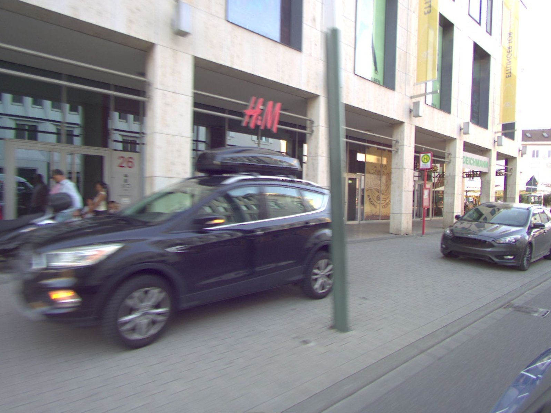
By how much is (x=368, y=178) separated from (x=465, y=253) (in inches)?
385

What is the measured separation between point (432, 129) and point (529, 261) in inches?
342

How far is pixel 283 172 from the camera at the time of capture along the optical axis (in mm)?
5132

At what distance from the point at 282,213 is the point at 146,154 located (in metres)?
3.50

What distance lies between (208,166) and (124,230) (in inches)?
61.1

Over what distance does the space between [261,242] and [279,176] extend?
1019mm

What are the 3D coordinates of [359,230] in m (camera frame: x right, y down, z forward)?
(3.30, 0.90, 13.73)

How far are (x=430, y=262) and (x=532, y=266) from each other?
7.33 feet

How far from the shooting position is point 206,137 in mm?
14750

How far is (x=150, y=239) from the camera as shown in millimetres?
3187

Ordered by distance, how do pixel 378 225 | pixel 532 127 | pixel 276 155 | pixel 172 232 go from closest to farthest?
pixel 172 232 → pixel 276 155 → pixel 378 225 → pixel 532 127

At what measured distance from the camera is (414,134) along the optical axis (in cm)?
1653

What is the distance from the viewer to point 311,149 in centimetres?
1033

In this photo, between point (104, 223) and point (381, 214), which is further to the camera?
point (381, 214)

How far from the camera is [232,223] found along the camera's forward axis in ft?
15.1

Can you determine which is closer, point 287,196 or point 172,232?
point 172,232

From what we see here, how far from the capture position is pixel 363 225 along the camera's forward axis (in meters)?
15.6

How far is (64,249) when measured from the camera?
9.71 feet

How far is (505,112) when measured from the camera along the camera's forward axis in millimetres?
19997

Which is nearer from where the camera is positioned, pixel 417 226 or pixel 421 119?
pixel 421 119

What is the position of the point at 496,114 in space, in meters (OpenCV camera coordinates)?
(12.53, -5.02, 20.07)

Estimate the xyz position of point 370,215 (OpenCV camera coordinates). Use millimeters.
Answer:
(4879, 428, 17937)

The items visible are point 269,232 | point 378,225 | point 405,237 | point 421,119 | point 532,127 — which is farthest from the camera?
point 532,127
